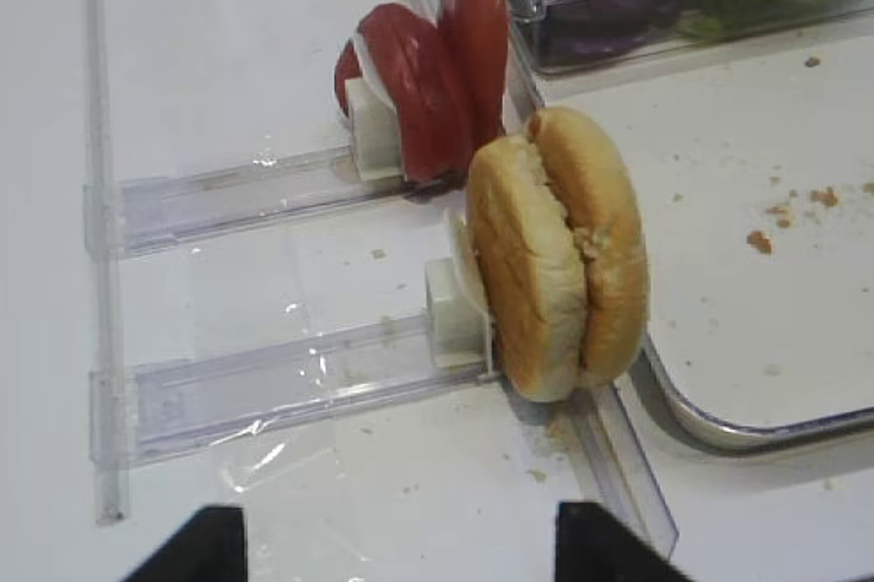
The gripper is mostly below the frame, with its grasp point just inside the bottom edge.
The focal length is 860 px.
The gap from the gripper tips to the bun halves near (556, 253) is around fifteen centimetres.
